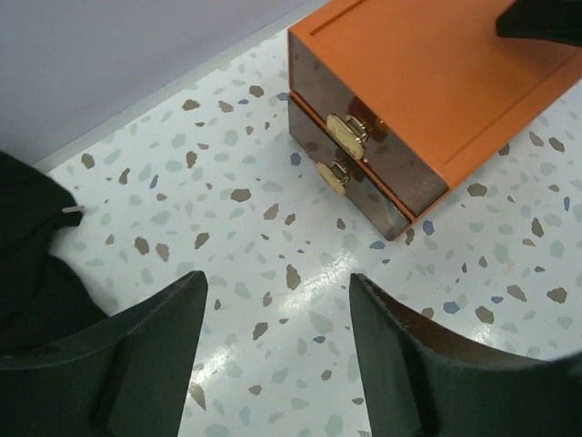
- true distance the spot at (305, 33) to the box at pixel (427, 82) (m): 0.094
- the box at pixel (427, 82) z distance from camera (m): 0.244
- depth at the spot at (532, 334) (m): 0.334
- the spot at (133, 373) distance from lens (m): 0.080
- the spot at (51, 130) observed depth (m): 0.385
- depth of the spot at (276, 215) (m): 0.368
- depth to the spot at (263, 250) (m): 0.357
